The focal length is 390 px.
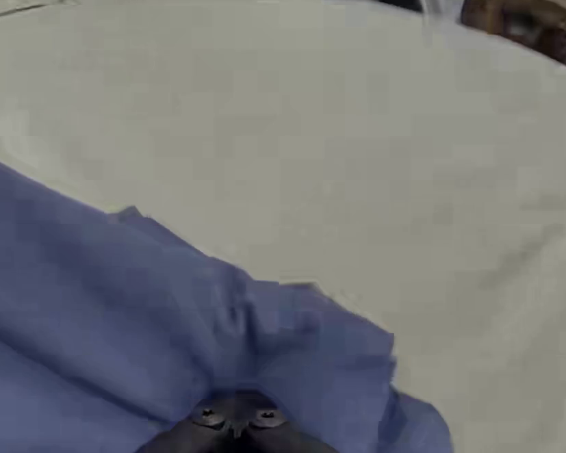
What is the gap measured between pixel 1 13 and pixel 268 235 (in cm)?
62.5

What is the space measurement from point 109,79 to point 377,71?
0.836 ft

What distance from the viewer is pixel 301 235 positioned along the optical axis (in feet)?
0.583

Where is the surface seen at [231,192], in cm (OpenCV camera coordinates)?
(-2.5, -1.7, 19.2)

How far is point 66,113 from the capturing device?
228 millimetres

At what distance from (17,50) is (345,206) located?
372 millimetres

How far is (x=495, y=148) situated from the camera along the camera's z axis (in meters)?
0.288

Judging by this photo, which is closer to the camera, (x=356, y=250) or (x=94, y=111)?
(x=356, y=250)

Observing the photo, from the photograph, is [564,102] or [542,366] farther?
[564,102]

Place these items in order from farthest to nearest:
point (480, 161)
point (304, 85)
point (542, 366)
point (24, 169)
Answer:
point (304, 85) > point (480, 161) > point (24, 169) > point (542, 366)

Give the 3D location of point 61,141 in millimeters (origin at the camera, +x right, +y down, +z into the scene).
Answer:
(-131, -51, 203)

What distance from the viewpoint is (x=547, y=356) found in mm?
153

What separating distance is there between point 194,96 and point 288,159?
0.315ft

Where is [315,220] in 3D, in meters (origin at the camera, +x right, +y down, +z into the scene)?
(0.016, -0.003, 0.186)

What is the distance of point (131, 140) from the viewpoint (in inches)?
8.36

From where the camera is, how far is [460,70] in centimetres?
44.8

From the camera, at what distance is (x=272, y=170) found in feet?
0.690

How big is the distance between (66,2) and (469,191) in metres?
0.647

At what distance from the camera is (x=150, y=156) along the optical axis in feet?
0.669

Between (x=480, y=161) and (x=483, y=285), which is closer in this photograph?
(x=483, y=285)

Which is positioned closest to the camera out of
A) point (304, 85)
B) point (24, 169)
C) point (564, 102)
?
point (24, 169)

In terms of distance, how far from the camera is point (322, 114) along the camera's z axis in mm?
272

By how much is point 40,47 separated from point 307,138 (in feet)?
1.016
